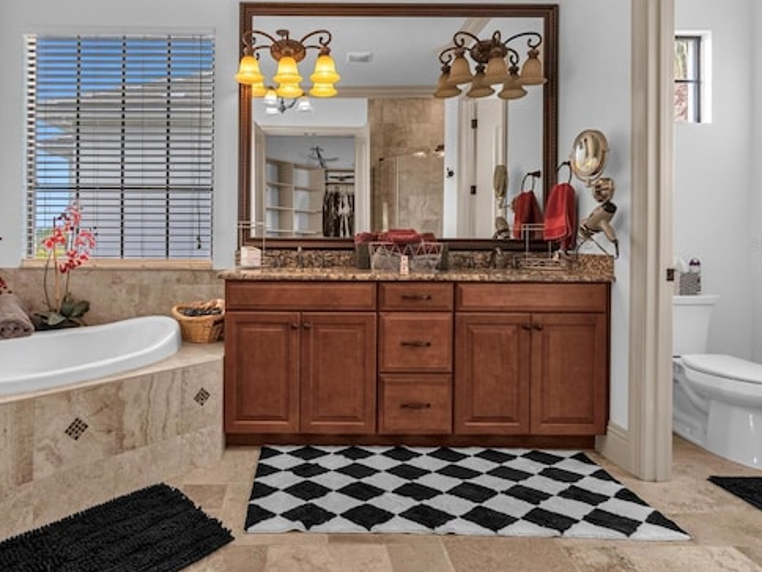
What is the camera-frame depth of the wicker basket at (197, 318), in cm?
281.4
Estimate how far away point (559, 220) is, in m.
2.838
